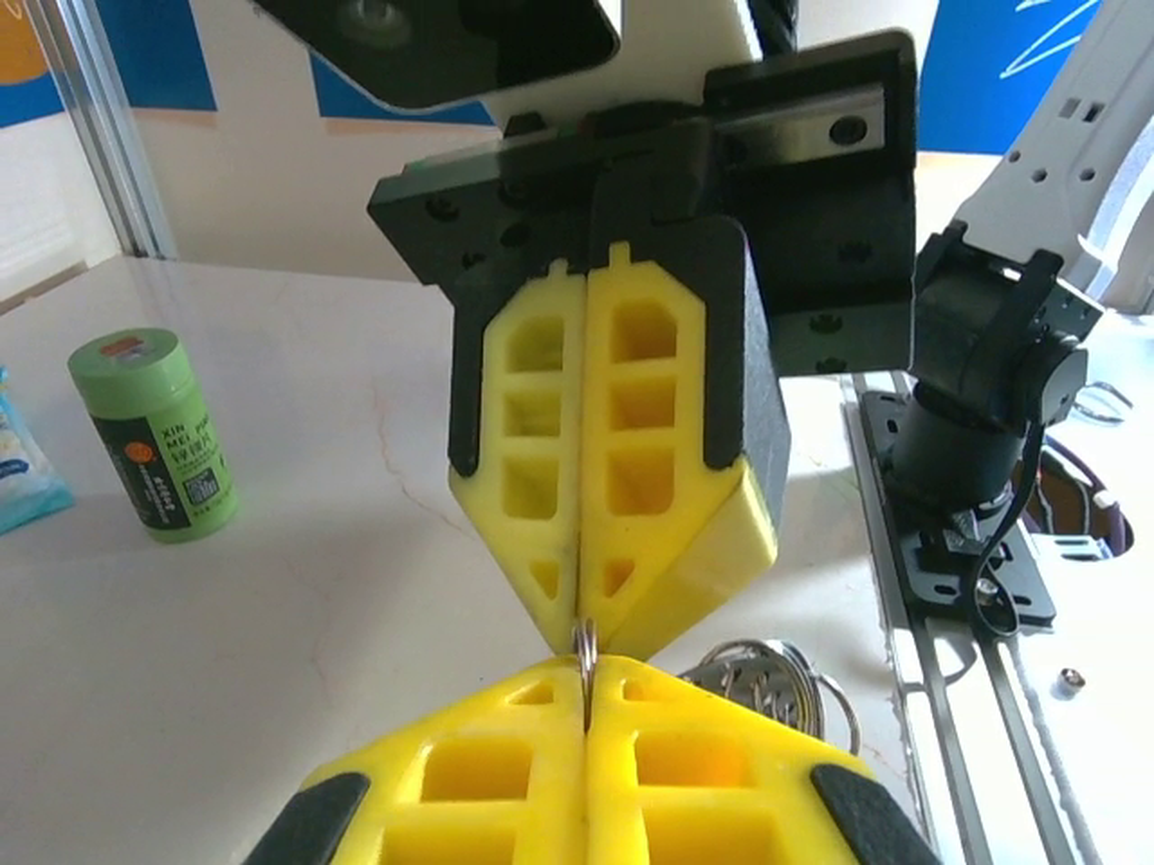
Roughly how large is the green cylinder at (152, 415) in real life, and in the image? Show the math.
Physical size ≈ 11.4 cm
Edge pixels: (114, 333), (207, 532)
Apparent size = √((207 − 114)² + (532 − 333)²) = 220 px
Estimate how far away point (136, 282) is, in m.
0.669
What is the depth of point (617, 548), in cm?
10.6
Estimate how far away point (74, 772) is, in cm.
27.9
